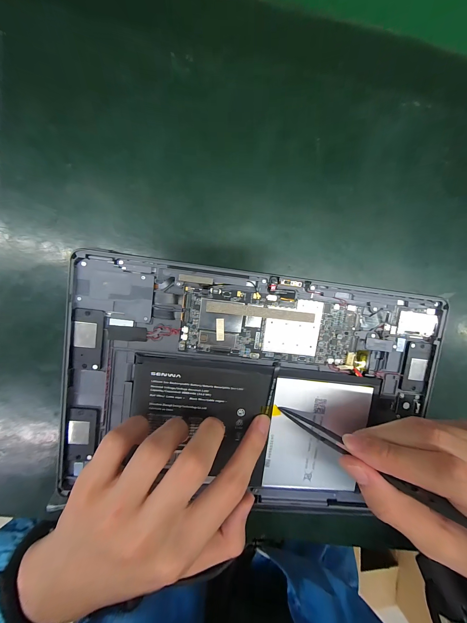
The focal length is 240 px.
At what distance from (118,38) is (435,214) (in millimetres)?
250

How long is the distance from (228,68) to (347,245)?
0.477ft

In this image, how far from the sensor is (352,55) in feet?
0.527

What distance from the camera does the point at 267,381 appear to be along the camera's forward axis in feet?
0.555

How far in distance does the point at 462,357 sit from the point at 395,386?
2.81 inches

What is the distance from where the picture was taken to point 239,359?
0.547 ft

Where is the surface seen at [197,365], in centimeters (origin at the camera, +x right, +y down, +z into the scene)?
(-2.5, 3.7, 16.4)

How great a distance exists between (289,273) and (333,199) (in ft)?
0.200

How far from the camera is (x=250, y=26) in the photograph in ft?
0.526

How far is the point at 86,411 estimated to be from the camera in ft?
0.527

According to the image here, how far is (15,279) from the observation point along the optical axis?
0.544 ft

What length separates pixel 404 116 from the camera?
0.553ft

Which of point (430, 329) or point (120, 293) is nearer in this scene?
point (120, 293)

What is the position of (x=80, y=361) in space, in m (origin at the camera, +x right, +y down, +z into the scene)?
(-0.100, 0.032, 0.155)

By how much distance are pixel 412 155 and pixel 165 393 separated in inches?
9.74

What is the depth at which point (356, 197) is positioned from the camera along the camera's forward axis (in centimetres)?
17.5

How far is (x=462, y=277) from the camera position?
0.620 ft

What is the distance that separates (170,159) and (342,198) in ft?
0.409

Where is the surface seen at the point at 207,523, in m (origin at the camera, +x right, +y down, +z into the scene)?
(-0.014, 0.114, 0.128)
